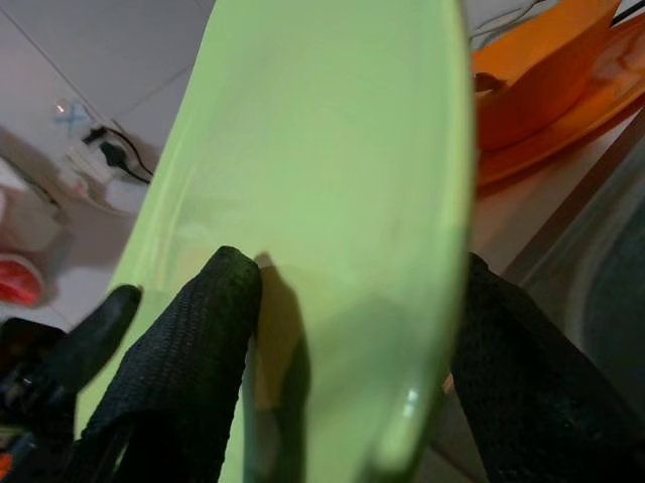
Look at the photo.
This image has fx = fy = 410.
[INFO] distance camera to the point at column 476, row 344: 7.2 centimetres.
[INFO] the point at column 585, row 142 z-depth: 25.6 centimetres.
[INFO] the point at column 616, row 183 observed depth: 21.2 centimetres.
